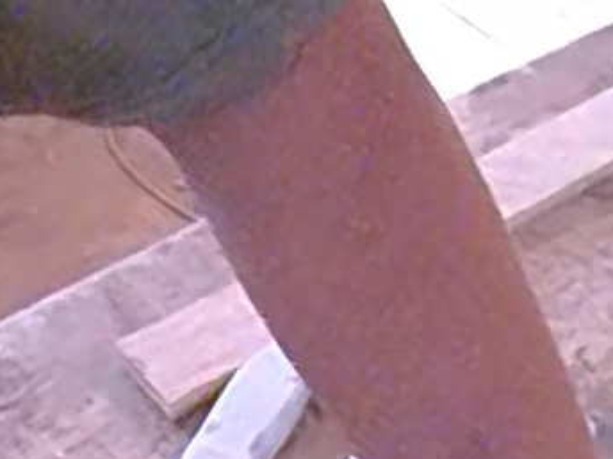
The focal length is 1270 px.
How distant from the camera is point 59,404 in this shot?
613 millimetres

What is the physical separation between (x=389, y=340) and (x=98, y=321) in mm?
321

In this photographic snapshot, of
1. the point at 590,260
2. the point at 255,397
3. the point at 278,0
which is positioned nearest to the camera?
the point at 278,0

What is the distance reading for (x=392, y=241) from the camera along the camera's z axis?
37.0 centimetres

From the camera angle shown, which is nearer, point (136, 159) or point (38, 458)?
point (38, 458)

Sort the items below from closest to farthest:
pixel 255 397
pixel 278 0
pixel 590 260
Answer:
pixel 278 0 → pixel 255 397 → pixel 590 260

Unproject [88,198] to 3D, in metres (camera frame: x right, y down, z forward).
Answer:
(-0.349, -0.050, 2.043)

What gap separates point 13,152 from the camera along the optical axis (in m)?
2.040

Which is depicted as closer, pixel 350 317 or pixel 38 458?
pixel 350 317

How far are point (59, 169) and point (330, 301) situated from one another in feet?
5.685

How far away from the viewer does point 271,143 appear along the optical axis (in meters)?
0.358

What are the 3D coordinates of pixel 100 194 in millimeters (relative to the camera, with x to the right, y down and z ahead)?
(-330, -56, 2047)

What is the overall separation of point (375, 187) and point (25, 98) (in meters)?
0.102

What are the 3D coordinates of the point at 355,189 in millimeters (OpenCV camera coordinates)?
(14, -12, 367)

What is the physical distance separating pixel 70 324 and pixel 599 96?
34.8 centimetres

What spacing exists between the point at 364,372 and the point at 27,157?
173.9 centimetres

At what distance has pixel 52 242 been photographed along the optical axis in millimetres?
2016

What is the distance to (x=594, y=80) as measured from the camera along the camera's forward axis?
80.3 centimetres

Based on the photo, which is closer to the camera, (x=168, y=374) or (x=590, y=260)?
(x=168, y=374)

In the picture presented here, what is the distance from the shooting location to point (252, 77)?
353mm

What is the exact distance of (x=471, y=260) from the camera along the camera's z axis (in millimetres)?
376

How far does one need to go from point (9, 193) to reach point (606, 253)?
1499 millimetres

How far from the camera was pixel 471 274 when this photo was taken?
375mm
